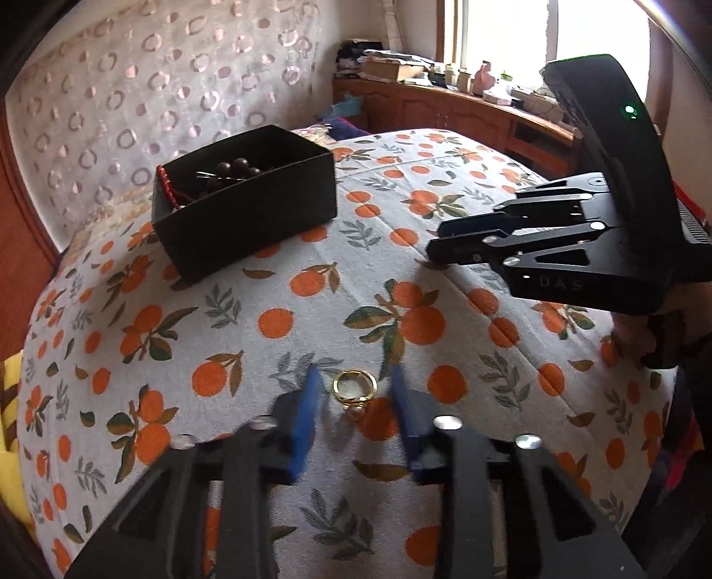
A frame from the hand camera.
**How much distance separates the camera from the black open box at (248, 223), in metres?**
The camera is 0.164 metres from the black open box at (248, 223).

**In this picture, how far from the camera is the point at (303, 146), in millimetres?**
193 millimetres.

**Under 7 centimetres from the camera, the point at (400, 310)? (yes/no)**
no

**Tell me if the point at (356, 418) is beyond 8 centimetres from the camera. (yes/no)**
yes

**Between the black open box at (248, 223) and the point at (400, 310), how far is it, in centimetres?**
Just about 11.1 centimetres.

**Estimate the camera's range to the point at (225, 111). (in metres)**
Around 1.413 metres.

